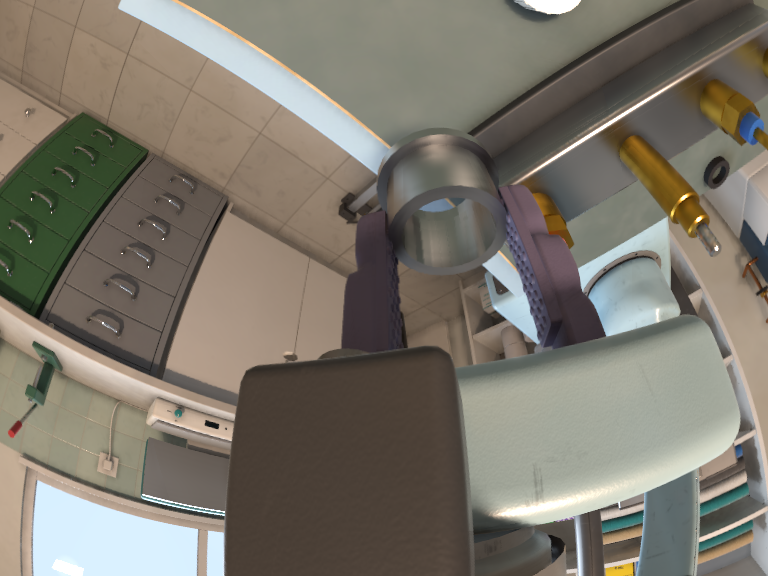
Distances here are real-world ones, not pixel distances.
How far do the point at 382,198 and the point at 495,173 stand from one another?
47mm

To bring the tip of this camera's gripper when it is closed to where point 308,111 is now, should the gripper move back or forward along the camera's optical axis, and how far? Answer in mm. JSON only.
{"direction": "forward", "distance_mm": 65}

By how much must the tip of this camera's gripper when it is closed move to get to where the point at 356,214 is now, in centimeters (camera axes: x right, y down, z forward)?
(-12.4, -30.0, 124.7)

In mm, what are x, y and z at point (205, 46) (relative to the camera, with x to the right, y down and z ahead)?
(-112, -151, 134)

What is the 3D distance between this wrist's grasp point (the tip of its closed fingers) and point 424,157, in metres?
0.028

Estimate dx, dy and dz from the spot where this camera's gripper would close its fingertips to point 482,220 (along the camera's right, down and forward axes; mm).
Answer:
(35, -2, 0)

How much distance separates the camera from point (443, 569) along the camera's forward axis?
2.2cm

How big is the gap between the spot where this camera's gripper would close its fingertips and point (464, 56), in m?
0.121

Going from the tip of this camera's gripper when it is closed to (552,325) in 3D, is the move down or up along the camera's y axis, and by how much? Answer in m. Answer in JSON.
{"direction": "down", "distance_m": 0.033}

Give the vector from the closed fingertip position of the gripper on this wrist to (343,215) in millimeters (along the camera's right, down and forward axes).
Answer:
(-172, -279, 1172)

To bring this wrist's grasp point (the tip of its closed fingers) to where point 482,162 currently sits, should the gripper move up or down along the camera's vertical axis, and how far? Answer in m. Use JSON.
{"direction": "up", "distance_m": 0.024}

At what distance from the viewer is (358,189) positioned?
1.256m

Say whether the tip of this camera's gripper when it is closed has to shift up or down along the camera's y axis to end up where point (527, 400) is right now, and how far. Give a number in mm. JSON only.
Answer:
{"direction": "down", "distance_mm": 43}

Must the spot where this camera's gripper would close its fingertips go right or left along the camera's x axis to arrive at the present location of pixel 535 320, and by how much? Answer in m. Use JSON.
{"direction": "right", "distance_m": 0.040}

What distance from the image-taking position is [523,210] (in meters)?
0.092

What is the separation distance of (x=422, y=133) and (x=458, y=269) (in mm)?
53

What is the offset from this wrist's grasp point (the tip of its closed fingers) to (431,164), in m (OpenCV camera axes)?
(0.012, -0.017, -0.019)

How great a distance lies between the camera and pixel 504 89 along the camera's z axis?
159 mm

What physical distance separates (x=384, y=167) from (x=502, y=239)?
5.1 centimetres

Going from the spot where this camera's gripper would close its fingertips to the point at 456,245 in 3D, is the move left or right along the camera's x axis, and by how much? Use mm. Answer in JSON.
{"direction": "right", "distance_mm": 26}
